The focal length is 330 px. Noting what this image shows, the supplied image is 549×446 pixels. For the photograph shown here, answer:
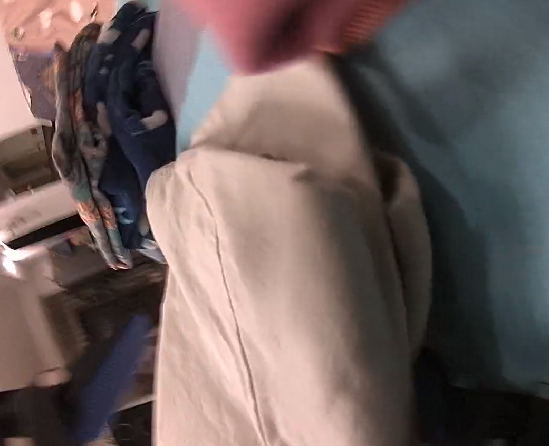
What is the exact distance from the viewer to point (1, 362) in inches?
104.41

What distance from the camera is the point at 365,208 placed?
7.6 cm

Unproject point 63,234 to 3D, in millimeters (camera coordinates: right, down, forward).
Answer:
(-2900, 153, 3809)

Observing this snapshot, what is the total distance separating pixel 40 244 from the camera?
3651mm

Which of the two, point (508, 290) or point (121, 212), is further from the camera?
point (121, 212)

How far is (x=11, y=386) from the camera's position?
2.65 metres

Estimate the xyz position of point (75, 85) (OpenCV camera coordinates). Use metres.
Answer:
(-0.189, -0.134, 0.249)

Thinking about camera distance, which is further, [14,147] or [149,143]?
[14,147]

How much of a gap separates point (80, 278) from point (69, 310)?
1.14m

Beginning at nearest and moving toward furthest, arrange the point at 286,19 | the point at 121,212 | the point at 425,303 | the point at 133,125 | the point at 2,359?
the point at 286,19, the point at 425,303, the point at 133,125, the point at 121,212, the point at 2,359

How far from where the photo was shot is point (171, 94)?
22.2 cm

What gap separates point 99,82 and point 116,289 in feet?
18.40

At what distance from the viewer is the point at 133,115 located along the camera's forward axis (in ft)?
0.75

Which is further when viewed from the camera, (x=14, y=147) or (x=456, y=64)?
(x=14, y=147)

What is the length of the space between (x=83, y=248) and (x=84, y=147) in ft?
15.24

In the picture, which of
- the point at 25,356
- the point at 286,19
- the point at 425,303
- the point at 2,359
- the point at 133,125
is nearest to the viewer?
the point at 286,19

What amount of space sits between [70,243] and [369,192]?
16.216ft

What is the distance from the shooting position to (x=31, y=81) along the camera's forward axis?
96.7cm

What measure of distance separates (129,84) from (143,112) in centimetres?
4.7

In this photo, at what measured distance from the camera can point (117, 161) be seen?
0.24m

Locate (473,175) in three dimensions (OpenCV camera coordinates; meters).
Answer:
(0.043, -0.010, 0.060)

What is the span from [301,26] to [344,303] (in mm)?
57

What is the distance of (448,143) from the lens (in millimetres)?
64
